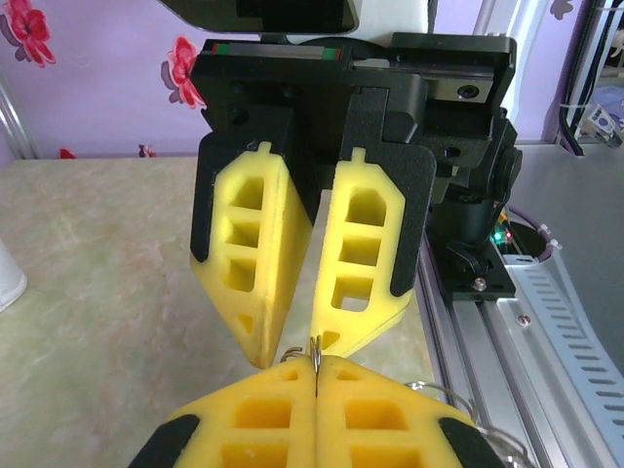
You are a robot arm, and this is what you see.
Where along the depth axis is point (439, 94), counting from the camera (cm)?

Roughly 11.7 cm from the viewpoint.

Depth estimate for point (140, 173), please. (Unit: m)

0.653 m from the camera.

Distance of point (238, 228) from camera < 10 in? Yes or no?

Yes

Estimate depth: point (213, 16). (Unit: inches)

That's 4.4 in.

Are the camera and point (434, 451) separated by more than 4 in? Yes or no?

No

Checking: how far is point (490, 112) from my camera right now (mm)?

122 mm from the camera.

